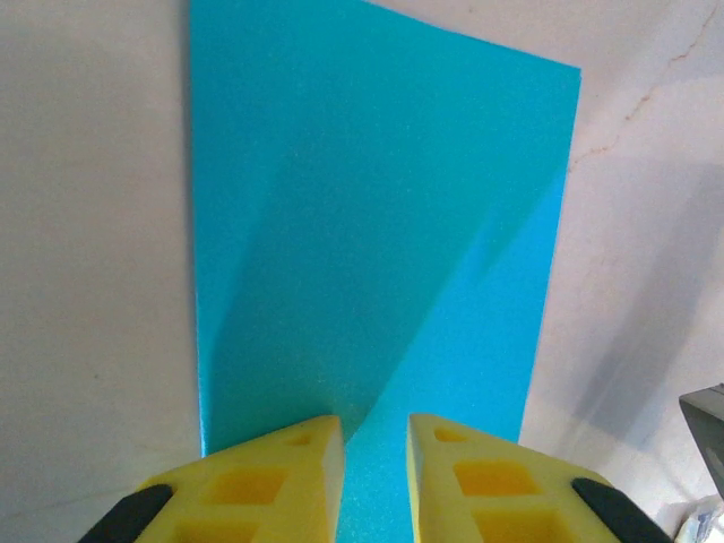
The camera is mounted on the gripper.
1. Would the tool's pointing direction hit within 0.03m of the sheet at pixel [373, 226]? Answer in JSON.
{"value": false}
